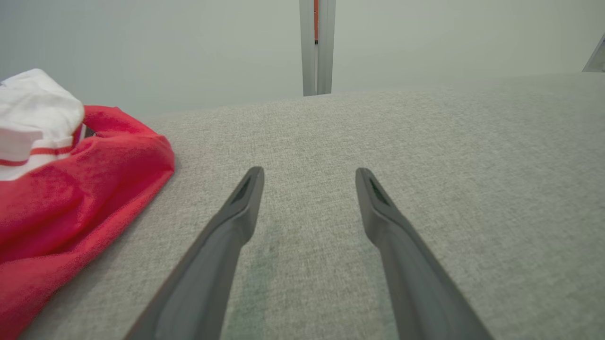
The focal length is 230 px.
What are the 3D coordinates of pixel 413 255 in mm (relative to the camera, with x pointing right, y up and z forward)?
(30, -25, 63)

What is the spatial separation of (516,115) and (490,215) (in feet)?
0.50

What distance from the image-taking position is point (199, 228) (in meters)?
0.12

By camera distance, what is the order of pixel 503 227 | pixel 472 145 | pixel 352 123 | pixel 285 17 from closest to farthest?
1. pixel 503 227
2. pixel 472 145
3. pixel 352 123
4. pixel 285 17

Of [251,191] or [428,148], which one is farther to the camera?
[428,148]

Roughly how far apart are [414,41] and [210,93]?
1.714 feet

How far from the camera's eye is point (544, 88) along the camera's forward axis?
0.28 meters

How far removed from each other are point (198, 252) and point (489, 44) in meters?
0.87

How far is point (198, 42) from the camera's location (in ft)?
1.56

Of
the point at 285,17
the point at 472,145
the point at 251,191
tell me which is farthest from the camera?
the point at 285,17

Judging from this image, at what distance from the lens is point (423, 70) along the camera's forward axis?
62.8 cm

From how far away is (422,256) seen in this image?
0.06 metres

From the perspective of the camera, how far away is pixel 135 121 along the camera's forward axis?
0.20 m

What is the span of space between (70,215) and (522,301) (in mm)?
201

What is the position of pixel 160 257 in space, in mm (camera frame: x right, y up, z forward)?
(-68, -45, 108)

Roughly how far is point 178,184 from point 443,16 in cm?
69.7

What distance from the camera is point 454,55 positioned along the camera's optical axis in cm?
62.4

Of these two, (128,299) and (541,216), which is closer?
(128,299)

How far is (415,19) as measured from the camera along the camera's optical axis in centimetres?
54.5

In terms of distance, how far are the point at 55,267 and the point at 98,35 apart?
1.777 ft

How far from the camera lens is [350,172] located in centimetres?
15.2

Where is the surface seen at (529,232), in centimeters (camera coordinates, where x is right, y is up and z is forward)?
(11.3, -3.5, 11.1)

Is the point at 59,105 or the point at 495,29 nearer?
the point at 59,105
